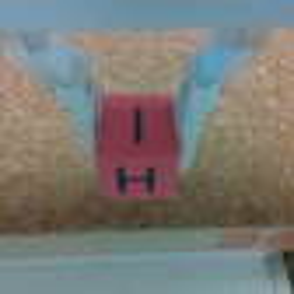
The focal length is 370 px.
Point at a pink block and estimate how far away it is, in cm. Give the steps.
Position in the image: (138, 145)
Endpoints: (96, 147), (176, 147)
Apparent span = 176 - 96 = 80 px
Real span ≈ 3.6 cm
Distance = focal length · real span / apparent span = 370 · 3.6 / 80 = 16.6 cm
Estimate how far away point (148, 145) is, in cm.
16.3
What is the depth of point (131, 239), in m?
0.209
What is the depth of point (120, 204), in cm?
20.5
